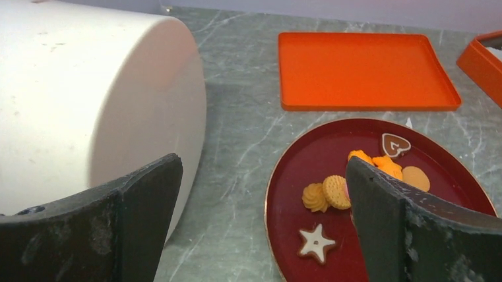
Prompt: After giving the photo a quarter turn to the left, is the gripper below or above the white cylinder located at [101, 105]?
a: below
b: above
Response: b

Prompt: Should a hand pushing the white cylinder located at [101, 105] toward the gripper rest on its left side, camera's view?
a: no
b: yes
Response: b

